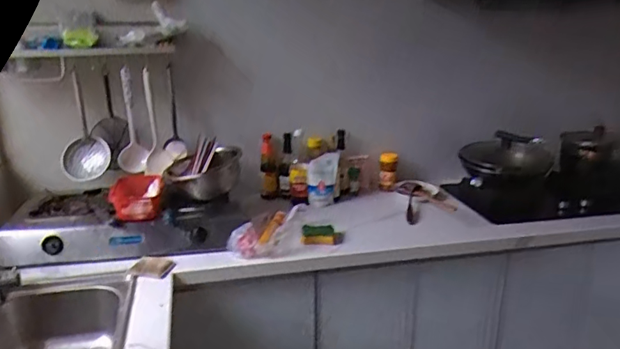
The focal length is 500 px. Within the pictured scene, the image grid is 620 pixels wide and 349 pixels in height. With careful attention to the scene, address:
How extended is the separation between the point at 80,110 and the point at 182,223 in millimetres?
604

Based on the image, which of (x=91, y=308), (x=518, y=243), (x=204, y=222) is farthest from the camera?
(x=518, y=243)

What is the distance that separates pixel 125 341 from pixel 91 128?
89.8 centimetres

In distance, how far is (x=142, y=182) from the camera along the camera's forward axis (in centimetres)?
170.7

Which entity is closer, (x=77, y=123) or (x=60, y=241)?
(x=60, y=241)

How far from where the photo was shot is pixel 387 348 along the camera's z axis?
1.835 metres

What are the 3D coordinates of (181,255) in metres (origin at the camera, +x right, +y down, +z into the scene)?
(-0.371, 0.236, 1.439)

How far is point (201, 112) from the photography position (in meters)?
1.855

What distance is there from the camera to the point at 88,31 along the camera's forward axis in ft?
5.663

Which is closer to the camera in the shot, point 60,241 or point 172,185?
point 60,241

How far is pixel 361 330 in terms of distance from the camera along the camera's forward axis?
1.764m

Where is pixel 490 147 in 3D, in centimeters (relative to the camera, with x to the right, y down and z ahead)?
(72.7, -10.7, 200.0)

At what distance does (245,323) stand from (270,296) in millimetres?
120

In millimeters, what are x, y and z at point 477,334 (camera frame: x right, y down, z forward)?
(638, 609, 1890)

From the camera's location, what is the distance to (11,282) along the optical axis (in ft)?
4.267

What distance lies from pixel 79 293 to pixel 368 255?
84.0cm

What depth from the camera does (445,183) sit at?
83.88 inches

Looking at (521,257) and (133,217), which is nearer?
(133,217)

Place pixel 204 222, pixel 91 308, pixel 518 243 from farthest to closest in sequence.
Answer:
1. pixel 518 243
2. pixel 204 222
3. pixel 91 308

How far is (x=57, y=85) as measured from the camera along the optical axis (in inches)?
66.65

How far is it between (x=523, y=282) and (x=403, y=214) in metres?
0.505

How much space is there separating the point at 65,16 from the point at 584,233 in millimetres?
1971

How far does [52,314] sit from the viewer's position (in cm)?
135.5
